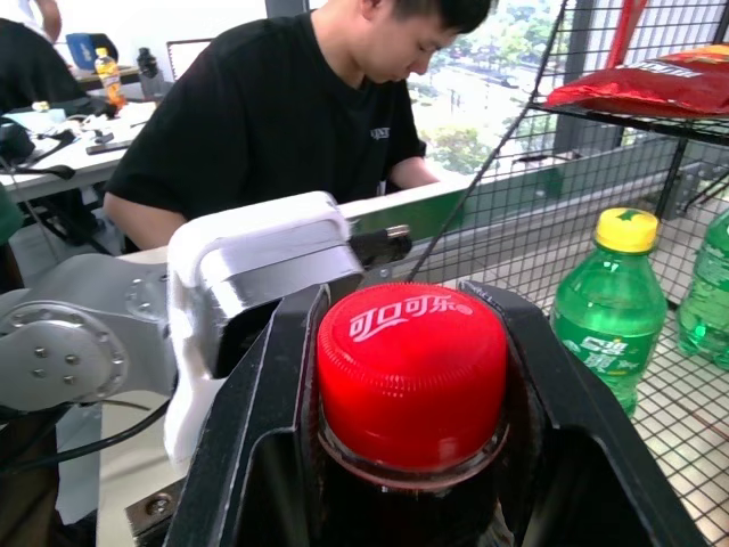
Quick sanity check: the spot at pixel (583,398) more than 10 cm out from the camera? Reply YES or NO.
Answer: NO
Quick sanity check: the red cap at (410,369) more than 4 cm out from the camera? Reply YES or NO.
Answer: YES
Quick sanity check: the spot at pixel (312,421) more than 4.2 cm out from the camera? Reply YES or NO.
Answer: YES
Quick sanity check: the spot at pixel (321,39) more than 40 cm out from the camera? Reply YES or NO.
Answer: YES
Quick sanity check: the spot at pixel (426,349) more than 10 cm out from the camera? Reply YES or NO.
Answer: NO
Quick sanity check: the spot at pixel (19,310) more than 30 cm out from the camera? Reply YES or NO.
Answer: NO
